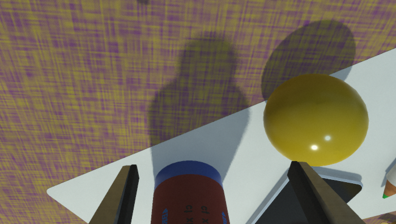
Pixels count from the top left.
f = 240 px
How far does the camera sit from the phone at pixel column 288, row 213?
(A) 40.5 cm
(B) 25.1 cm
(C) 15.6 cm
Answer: (B) 25.1 cm
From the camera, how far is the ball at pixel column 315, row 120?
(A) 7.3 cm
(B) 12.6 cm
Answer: (B) 12.6 cm
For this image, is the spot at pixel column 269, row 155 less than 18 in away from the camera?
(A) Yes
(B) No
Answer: (A) Yes
